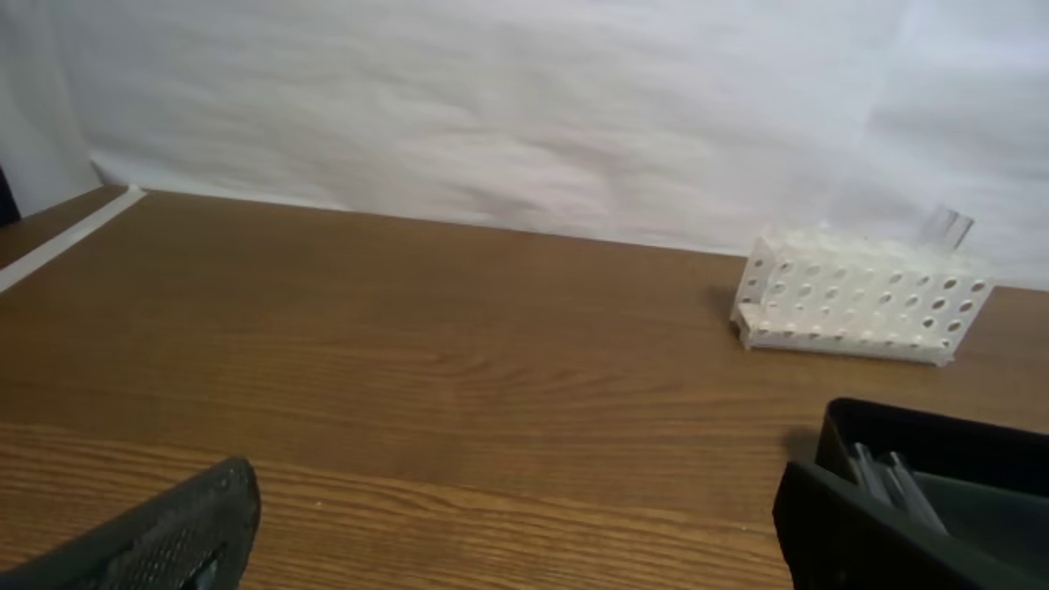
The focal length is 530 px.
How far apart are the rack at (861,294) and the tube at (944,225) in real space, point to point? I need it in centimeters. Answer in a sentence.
As the crow flies, the rack at (861,294) to the tube at (944,225) is 16.1 cm.
